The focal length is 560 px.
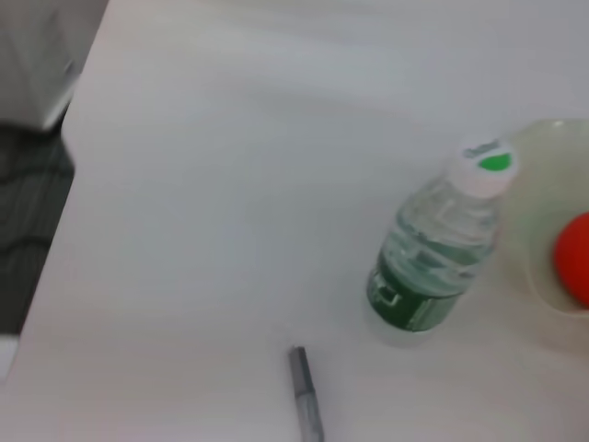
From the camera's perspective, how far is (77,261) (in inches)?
16.19

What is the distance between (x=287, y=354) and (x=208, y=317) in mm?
62

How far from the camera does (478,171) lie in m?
0.270

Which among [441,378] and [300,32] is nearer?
[441,378]

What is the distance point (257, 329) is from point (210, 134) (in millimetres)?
195

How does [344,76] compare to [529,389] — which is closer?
[529,389]

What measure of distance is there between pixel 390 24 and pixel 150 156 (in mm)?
329

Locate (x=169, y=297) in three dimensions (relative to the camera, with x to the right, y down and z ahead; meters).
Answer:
(-0.094, 0.054, 0.402)

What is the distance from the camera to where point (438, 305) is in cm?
34.6

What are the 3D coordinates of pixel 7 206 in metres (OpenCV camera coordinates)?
(-0.732, -0.039, 1.406)

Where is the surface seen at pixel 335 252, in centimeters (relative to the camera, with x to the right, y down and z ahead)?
(2.8, 2.4, 44.3)

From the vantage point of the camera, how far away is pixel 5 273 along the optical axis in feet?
4.262

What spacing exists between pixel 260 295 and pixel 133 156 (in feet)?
0.561

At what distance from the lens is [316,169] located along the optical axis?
1.618 ft

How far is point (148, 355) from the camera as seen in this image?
0.375 meters

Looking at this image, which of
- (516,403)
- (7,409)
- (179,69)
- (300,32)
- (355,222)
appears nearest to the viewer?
(7,409)

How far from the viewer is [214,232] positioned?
1.445 feet

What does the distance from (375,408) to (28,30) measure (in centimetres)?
108.1

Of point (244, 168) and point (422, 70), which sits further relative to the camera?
point (422, 70)

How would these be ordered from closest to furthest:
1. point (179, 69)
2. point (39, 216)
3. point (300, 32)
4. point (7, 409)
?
1. point (7, 409)
2. point (179, 69)
3. point (300, 32)
4. point (39, 216)

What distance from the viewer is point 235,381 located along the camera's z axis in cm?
37.2

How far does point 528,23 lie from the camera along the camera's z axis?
674mm

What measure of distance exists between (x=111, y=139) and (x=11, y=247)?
3.325ft
